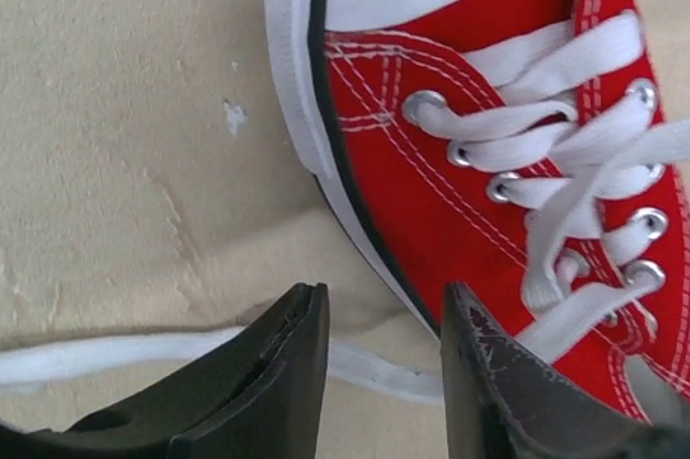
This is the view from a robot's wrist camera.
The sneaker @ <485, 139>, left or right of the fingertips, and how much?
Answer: right by 2.3 cm
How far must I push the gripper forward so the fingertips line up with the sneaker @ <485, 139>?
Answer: 2.5 cm
